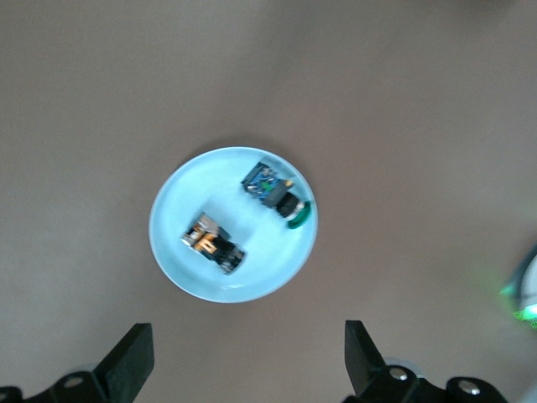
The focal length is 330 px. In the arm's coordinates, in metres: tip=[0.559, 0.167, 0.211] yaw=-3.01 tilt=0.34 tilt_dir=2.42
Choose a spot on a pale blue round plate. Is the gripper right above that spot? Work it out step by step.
Pale blue round plate: at (205, 185)
Spot straight below the gripper: (217, 199)
Offset right in the image: about -0.011 m
Offset up in the image: about 0.018 m
Image right, in the arm's axes = (cos(yaw), sin(yaw)) = (cos(-3.01), sin(-3.01)) = (-0.991, -0.131)
Image up, in the arm's axes = (-sin(yaw), cos(yaw)) = (0.131, -0.991)
Move = offset right * image right + offset up * image up = -0.011 * (-0.991, -0.131) + 0.018 * (0.131, -0.991) = (0.013, -0.016) m
New position = tip + move = (0.559, 0.167) + (0.013, -0.016) = (0.572, 0.151) m
Length of the move = sqrt(0.013^2 + (-0.016)^2) = 0.021 m
Lined up (within 0.02 m)? 0.021 >= 0.02, so no
